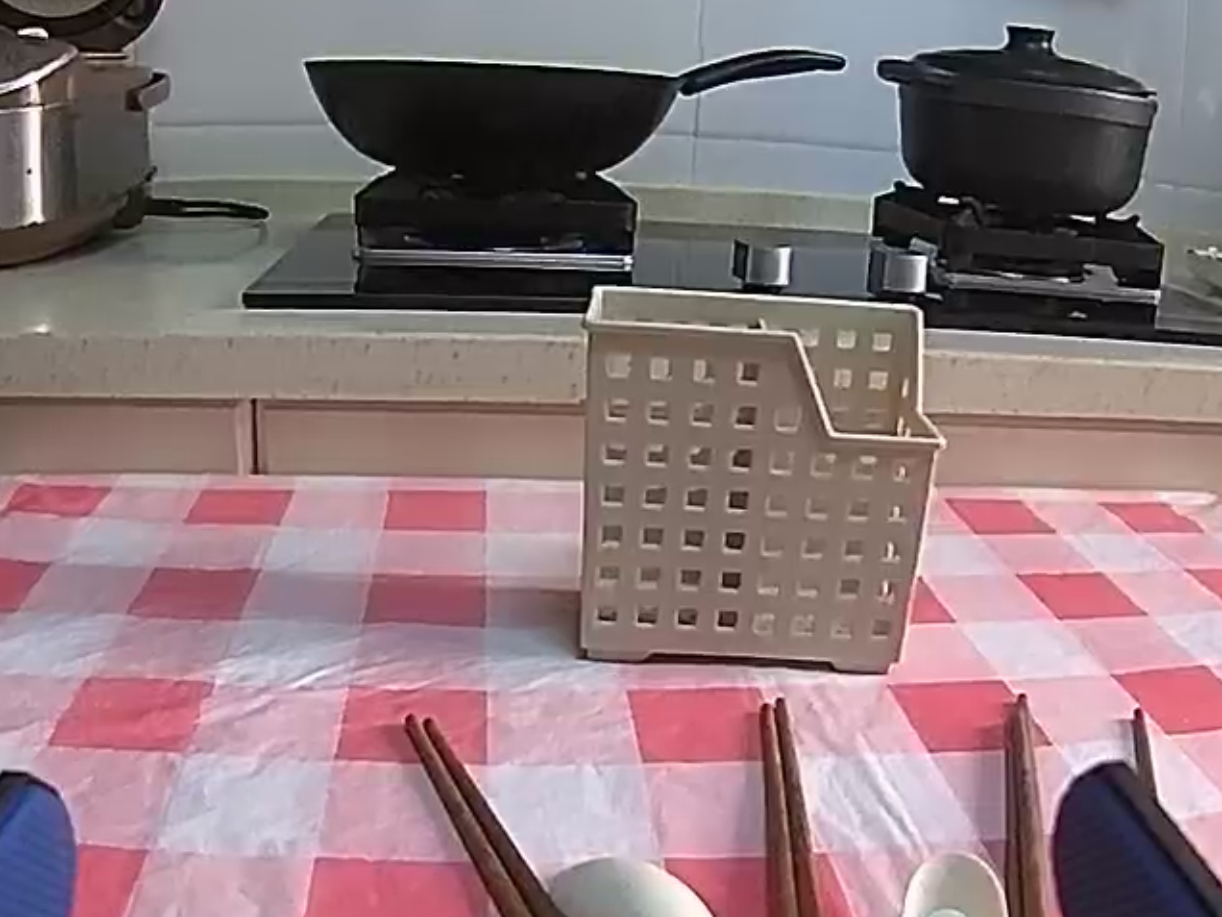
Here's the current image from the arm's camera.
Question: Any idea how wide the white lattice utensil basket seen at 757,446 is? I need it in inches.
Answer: 5 in, roughly.

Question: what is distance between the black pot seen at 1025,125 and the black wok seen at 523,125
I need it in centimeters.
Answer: It's about 40 cm.

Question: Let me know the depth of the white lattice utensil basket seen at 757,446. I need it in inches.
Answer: Approximately 18 in.

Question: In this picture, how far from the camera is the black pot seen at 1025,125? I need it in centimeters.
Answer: It's about 88 cm away.

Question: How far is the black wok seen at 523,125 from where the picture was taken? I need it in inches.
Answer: Depth: 33 in.

